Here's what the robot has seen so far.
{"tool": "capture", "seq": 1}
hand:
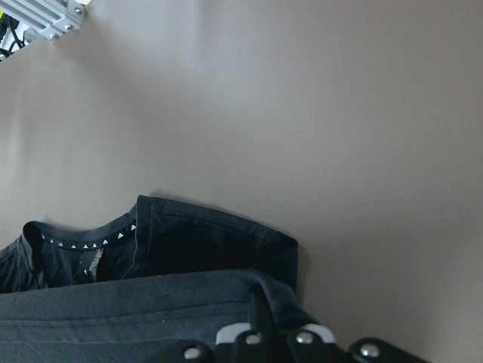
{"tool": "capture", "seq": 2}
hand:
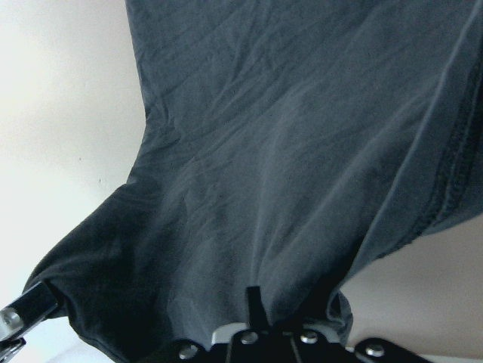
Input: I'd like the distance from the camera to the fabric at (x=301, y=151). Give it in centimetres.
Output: 22.8
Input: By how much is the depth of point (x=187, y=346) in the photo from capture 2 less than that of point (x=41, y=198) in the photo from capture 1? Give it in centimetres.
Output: 37.2
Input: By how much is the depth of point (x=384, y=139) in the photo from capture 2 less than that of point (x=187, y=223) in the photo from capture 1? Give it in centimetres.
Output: 14.8
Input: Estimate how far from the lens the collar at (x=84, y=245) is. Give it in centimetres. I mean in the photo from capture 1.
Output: 40.2
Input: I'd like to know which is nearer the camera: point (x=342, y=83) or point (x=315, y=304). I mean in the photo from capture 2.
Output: point (x=315, y=304)
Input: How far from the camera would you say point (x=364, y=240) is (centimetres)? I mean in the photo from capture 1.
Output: 26.2
